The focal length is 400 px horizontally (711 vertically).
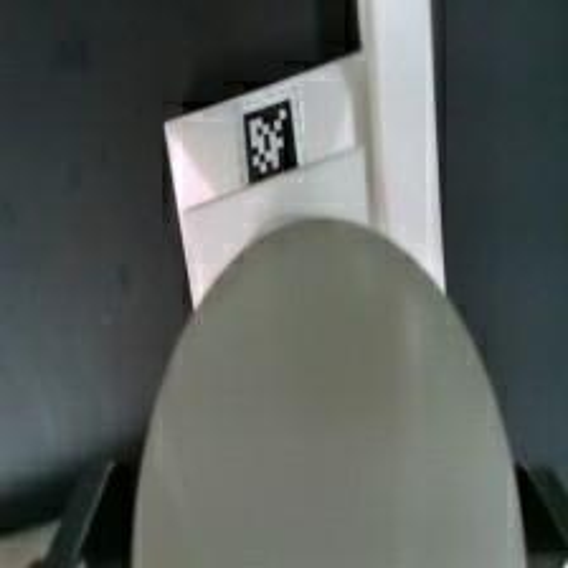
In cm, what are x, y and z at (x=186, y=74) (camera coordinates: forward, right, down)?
(17.7, -4.5, -5.1)

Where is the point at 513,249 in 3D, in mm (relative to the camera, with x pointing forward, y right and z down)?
(189, 106, -8)

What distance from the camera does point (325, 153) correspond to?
0.545 ft

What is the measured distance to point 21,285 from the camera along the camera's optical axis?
7.50 inches

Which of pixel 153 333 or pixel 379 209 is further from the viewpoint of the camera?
pixel 153 333

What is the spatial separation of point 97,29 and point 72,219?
5.0 cm

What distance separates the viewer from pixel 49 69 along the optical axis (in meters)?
0.18

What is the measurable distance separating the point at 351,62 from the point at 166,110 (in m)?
0.08

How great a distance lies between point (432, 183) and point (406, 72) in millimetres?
26

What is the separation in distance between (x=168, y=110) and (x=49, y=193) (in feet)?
0.20

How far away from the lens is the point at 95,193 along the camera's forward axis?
0.18 m

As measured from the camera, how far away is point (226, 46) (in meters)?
0.17

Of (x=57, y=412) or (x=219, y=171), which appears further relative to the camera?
(x=57, y=412)

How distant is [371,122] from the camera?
0.17 m

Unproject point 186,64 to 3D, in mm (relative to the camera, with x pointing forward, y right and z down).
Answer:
(176, -45, -53)

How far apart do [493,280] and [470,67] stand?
57 mm

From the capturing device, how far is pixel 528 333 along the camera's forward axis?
0.20 m

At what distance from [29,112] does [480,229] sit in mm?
207

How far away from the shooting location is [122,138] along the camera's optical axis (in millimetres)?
181

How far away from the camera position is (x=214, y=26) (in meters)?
0.17

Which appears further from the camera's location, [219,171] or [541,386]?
[541,386]
